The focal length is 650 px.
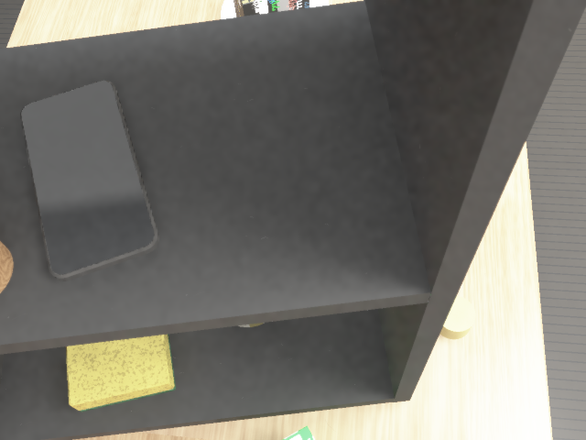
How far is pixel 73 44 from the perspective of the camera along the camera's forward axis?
0.521 metres

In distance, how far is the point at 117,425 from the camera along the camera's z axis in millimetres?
658

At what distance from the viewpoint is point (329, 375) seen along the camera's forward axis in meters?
0.671

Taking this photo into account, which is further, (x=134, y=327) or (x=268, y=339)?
(x=268, y=339)

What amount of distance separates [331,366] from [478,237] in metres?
0.368

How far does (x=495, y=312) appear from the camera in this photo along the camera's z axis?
2.333 feet

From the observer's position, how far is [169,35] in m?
0.519

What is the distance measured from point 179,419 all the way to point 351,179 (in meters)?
0.349

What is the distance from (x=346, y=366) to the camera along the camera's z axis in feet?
2.212

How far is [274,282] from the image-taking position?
0.414 m

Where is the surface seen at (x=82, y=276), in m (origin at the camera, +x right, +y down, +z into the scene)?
(-0.138, 0.037, 0.424)

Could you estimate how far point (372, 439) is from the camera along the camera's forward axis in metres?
0.656

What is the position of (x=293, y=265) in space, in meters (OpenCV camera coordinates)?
(0.000, 0.029, 0.419)

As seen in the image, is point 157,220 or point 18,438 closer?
point 157,220

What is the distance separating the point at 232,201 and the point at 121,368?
29.6cm

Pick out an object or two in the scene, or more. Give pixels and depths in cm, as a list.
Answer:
- sponge (118, 371): 65.2 cm
- cap (459, 319): 68.2 cm
- phone (86, 181): 44.8 cm

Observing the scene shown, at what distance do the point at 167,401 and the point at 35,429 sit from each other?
138mm
